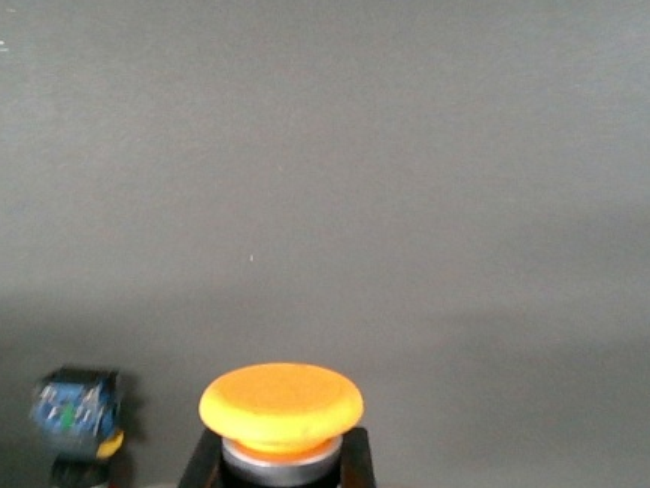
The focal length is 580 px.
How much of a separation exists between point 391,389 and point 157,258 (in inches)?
5.52

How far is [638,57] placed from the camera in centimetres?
27.1

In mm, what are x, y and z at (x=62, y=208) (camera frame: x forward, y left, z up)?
(299, 136, 18)

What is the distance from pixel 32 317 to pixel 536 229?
26.7 centimetres

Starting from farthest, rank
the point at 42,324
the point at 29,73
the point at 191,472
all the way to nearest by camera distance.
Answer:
1. the point at 42,324
2. the point at 29,73
3. the point at 191,472

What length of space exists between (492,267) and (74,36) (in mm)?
235

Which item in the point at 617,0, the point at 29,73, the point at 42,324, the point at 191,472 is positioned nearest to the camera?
the point at 191,472

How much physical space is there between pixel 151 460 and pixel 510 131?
0.845ft

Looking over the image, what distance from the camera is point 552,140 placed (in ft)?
0.92

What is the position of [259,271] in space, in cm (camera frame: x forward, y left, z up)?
(29.8, 3.4, -1.4)

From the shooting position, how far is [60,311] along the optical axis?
308 mm

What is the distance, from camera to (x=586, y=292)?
0.952 ft

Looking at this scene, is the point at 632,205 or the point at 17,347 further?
the point at 17,347

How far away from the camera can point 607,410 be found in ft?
0.98

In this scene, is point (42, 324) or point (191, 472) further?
point (42, 324)

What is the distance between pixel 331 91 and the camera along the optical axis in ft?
0.92

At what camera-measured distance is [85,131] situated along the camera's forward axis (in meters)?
0.29

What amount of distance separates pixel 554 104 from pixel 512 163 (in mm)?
33

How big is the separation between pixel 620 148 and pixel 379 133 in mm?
114

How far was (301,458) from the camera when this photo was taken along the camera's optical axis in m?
0.13

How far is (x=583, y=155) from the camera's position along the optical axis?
280 millimetres

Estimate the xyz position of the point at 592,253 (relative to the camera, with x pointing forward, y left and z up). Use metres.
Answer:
(0.287, -0.131, -0.005)

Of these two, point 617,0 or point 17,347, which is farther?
point 17,347
